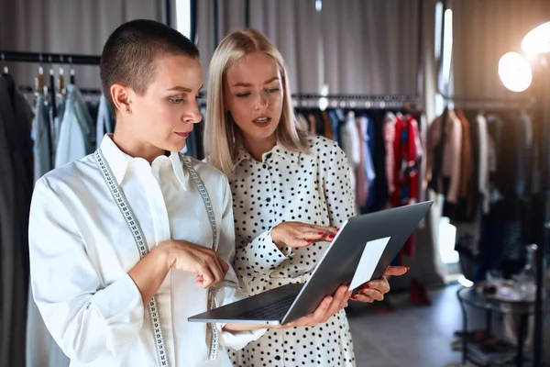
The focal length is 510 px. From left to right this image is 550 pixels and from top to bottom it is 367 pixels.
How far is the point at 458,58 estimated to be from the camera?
16.5 feet

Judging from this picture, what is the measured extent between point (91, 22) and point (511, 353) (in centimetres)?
366

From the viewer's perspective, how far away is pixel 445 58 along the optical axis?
199 inches

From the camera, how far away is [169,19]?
2.53m

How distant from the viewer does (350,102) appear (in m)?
4.84

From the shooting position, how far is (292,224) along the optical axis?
3.55ft

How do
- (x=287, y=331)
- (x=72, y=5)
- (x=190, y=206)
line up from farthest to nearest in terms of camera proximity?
1. (x=72, y=5)
2. (x=287, y=331)
3. (x=190, y=206)

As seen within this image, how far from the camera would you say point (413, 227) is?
102 centimetres

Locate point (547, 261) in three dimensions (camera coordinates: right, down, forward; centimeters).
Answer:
(131, 37, 243)

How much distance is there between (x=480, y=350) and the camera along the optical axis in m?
3.21

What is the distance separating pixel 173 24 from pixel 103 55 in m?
2.78

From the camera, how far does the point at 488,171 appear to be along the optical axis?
4.09 metres

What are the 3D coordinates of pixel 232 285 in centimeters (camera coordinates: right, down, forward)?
(-9, 21, 103)

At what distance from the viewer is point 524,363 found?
10.2 feet

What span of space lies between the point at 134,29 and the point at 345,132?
302 centimetres

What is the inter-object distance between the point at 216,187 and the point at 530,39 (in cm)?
161

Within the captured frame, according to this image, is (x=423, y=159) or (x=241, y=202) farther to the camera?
(x=423, y=159)

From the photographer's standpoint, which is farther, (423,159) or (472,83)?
(472,83)

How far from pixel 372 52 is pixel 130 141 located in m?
4.17

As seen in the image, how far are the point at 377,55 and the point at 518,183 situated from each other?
174 cm

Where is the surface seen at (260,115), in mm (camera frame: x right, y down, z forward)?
(-36, -172, 1280)

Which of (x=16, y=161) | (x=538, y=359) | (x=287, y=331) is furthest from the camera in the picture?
(x=538, y=359)

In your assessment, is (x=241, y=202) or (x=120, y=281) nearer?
(x=120, y=281)
